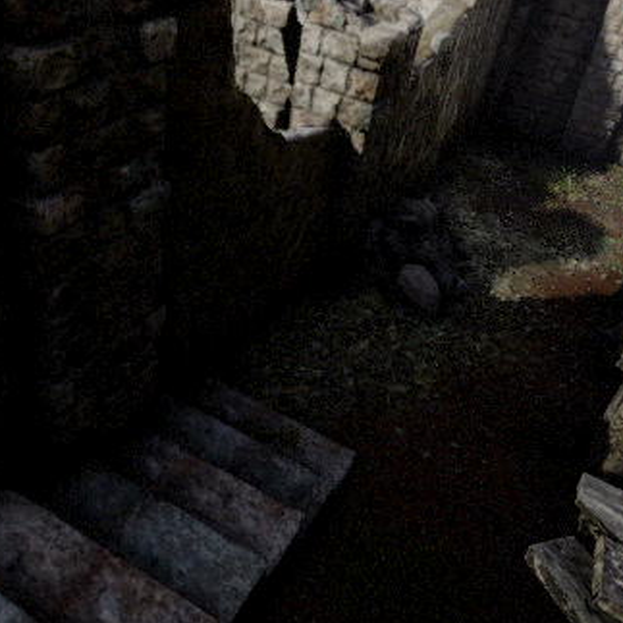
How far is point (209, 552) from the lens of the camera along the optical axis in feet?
19.3

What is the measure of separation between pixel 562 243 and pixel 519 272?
1906 mm

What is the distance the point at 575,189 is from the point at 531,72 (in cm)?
409

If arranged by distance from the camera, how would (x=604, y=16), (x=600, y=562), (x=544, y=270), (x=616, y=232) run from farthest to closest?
(x=604, y=16) → (x=616, y=232) → (x=544, y=270) → (x=600, y=562)

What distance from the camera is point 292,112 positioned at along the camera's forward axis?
30.7ft

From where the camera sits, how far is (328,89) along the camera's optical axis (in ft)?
29.0

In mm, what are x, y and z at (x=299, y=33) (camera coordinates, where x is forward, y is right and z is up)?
(9458, -175, 4511)

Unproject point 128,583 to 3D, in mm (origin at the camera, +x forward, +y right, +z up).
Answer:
(5358, -1436, -2109)

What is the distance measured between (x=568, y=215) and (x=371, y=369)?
817 centimetres

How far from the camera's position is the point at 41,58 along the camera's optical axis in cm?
375

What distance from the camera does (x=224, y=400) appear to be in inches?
327

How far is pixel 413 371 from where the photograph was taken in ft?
31.1

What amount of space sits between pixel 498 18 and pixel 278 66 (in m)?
8.11

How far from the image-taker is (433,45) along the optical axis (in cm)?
1164

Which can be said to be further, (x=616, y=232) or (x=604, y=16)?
(x=604, y=16)

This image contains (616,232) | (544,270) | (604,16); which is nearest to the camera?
(544,270)

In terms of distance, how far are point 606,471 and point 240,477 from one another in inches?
175

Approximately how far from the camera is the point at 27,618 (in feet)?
15.9

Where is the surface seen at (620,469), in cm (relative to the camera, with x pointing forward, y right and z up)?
(763, 377, -186)

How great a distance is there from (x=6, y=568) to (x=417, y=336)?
651 cm

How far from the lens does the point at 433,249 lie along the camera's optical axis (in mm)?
11121
